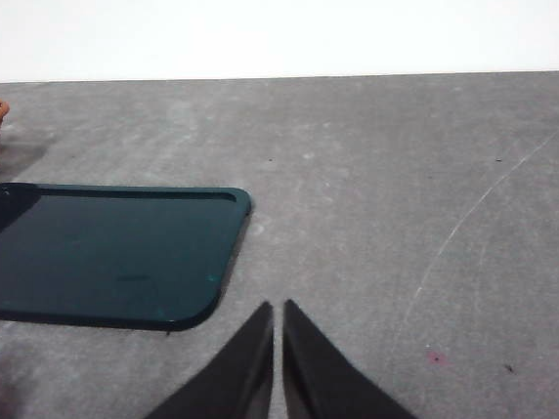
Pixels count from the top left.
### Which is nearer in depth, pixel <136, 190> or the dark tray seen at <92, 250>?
It looks like the dark tray seen at <92, 250> is nearer.

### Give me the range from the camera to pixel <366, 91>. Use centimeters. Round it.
63 cm or so.

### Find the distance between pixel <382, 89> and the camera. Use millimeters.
Close to 630 mm.

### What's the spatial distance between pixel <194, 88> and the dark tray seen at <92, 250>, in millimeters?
They're about 406 mm apart.

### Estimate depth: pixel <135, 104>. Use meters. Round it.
Roughly 0.64 m from the viewpoint.

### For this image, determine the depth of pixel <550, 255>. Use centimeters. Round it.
Roughly 32 cm from the viewpoint.

